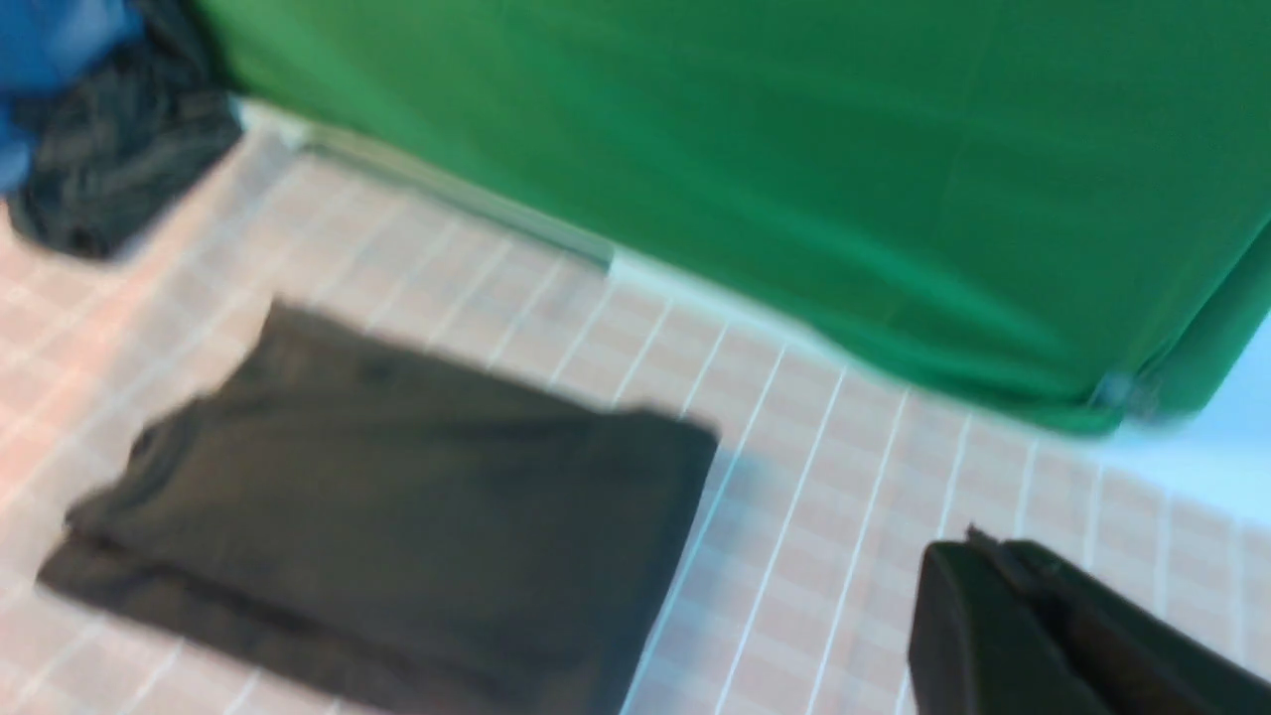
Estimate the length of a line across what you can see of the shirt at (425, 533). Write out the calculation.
True size ≈ 37.9 cm
Opposite edges: (131, 448), (664, 602)
Apparent size = √((664 - 131)² + (602 - 448)²) = 555 px
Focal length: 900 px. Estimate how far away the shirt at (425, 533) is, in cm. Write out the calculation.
Distance from the camera = focal length × true size / apparent size = 900 × 37.9 / 555 = 61.5 cm
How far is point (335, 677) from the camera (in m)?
0.524
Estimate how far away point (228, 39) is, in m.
0.834
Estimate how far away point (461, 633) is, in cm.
53.6
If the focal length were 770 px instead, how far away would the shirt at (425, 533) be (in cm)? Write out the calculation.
Distance from the camera = focal length × true size / apparent size = 770 × 37.9 / 555 = 52.6 cm
